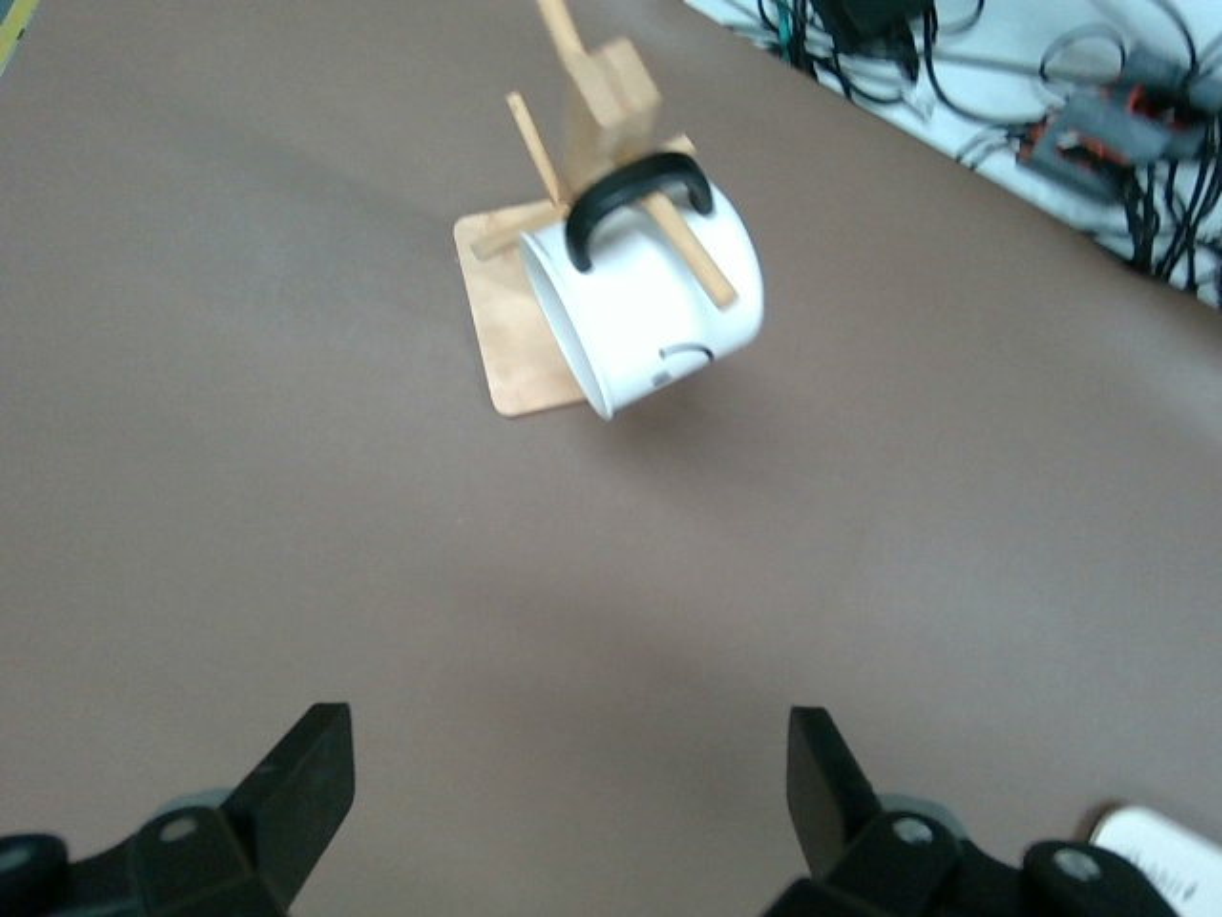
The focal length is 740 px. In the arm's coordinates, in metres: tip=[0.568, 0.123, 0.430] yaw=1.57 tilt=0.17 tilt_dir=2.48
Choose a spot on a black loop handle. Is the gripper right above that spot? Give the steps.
Black loop handle: at (652, 172)
Going straight down, the gripper lands at: (549, 570)
Gap right in the picture: about 0.038 m
Gap up in the picture: about 0.180 m
Picture right, in the arm's axes = (cos(yaw), sin(yaw)) = (cos(1.57), sin(1.57)) = (0.001, 1.000)
Picture up, in the arm's axes = (-sin(yaw), cos(yaw)) = (-1.000, 0.001)
Move = gap right * picture right + gap up * picture up = 0.038 * (0.001, 1.000) + 0.180 * (-1.000, 0.001) = (-0.180, 0.038) m
Goal = tip + move = (0.568, 0.123) + (-0.180, 0.038) = (0.388, 0.161) m
Distance to move = sqrt((-0.180)^2 + 0.038^2) = 0.184 m
Lined up (within 0.02 m)? 0.184 >= 0.02, so no
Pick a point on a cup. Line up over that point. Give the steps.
Cup: at (634, 319)
Going straight down, the gripper lands at: (549, 570)
Gap right in the picture: about 0.035 m
Gap up in the picture: about 0.132 m
Picture right, in the arm's axes = (cos(yaw), sin(yaw)) = (cos(1.57), sin(1.57)) = (0.001, 1.000)
Picture up, in the arm's axes = (-sin(yaw), cos(yaw)) = (-1.000, 0.001)
Move = gap right * picture right + gap up * picture up = 0.035 * (0.001, 1.000) + 0.132 * (-1.000, 0.001) = (-0.132, 0.035) m
Goal = tip + move = (0.568, 0.123) + (-0.132, 0.035) = (0.436, 0.158) m
Distance to move = sqrt((-0.132)^2 + 0.035^2) = 0.137 m
Lined up already (within 0.02 m)? 0.137 >= 0.02, so no
